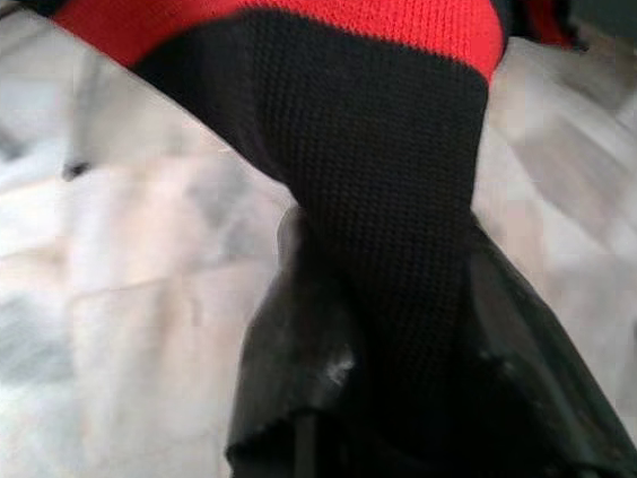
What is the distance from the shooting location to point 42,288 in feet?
2.614

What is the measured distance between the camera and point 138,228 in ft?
2.820

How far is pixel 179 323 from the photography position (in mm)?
788

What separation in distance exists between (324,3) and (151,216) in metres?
0.873

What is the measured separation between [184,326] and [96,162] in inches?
15.49

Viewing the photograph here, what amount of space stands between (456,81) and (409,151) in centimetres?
1.3

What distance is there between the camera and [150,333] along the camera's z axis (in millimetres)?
775

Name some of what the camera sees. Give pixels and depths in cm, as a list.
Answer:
- red collar (372,226): 5.6 cm

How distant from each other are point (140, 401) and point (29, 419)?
15.8 cm

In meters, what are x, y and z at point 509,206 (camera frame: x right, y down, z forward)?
(0.396, -0.068, 0.939)

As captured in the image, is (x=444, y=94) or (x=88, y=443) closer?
(x=444, y=94)

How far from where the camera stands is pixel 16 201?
0.867m

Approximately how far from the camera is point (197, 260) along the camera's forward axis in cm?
84.1

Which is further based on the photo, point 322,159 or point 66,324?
point 66,324

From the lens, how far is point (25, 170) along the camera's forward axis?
0.898m

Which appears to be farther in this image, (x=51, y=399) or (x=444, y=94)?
(x=51, y=399)

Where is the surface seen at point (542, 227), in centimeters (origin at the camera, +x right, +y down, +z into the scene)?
(45.4, -2.3, 91.8)

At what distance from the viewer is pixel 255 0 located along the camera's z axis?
0.202 ft
